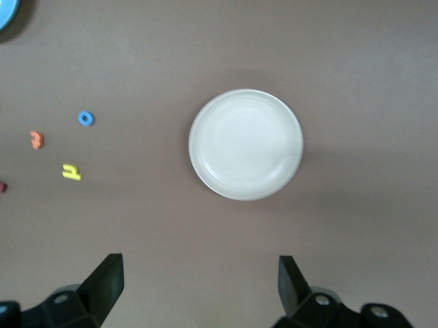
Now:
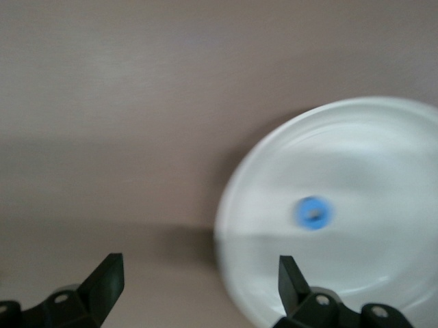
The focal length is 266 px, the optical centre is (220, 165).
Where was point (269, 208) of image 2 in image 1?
[212, 137]
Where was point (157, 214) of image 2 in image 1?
[162, 141]
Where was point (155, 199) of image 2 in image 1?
[161, 134]
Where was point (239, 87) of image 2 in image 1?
[198, 83]
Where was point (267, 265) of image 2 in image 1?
[211, 163]
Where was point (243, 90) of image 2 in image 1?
[200, 85]
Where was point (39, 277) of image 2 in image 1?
[104, 173]
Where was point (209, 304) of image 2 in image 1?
[186, 184]
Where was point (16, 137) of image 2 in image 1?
[96, 105]
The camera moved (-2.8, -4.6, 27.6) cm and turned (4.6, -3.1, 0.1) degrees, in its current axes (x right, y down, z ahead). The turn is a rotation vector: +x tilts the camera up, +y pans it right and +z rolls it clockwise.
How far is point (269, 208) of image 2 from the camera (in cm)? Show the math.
Same point in image 1: (212, 137)
Lens distortion: small
With the camera's turn undone = (212, 137) rotated by (-4.6, 3.1, -0.1) degrees = (226, 158)
Shift in y = 158 - 208 = -50 px
Pixels from centre = 158 - 165 = -7 px
Depth = (focal length × move down - pixels from centre × move ahead) / shift = (266 × (-4.6) - (-7) × 27.6) / (-50) = (-1223.6 - (-193.2)) / (-50) = -1030.4 / (-50) = 20.6 cm
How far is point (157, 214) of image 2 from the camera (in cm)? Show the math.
Same point in image 1: (162, 141)
Lens distortion: small
With the camera's turn undone = (162, 141) rotated by (-4.6, 3.1, -0.1) degrees = (177, 163)
Shift in y = 163 - 214 = -51 px
Pixels from centre = 163 - 165 = -2 px
Depth = (focal length × move down - pixels from centre × move ahead) / shift = (266 × (-4.6) - (-2) × 27.6) / (-51) = (-1223.6 - (-55.2)) / (-51) = -1168.4 / (-51) = 22.9 cm
